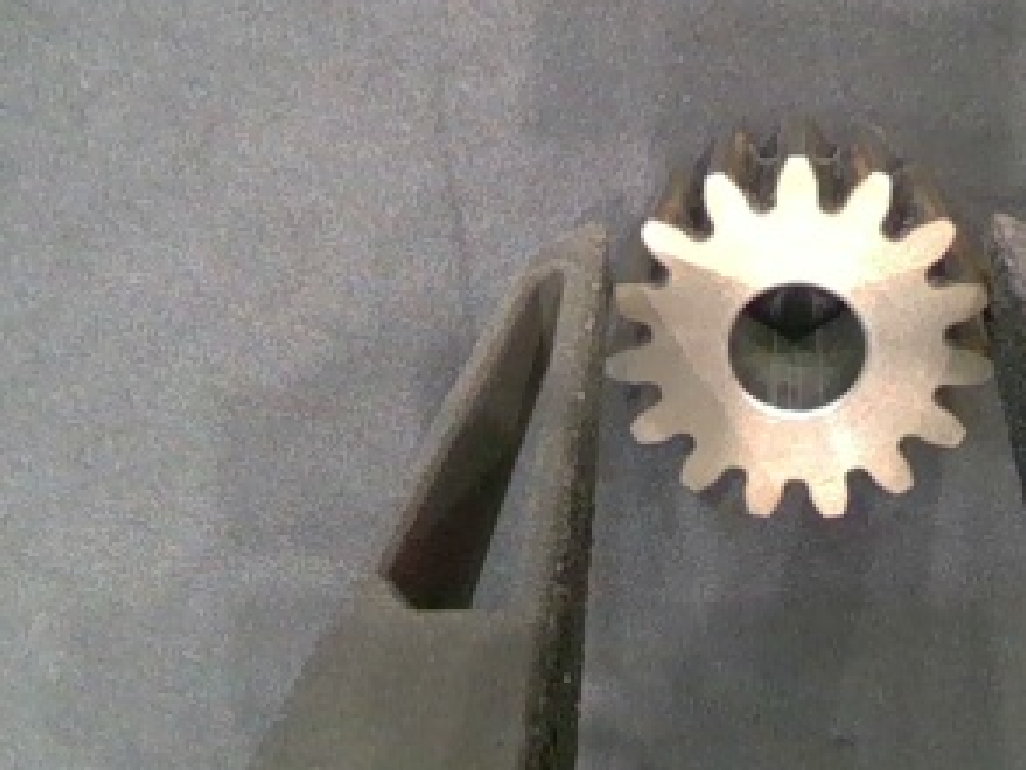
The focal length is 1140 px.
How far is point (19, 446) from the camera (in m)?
0.165
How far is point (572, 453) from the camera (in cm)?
8.9
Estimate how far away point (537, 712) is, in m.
0.069
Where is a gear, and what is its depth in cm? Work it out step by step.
Location: (761, 383)
Opposite edges: (693, 439), (926, 206)
Span in pixels = sqrt((926 - 693)^2 + (439 - 206)^2) = 330 px
Actual span ≈ 3.6 cm
Distance from the camera = focal length * actual span / span in pixels = 1140 * 3.6 / 330 = 12.4 cm
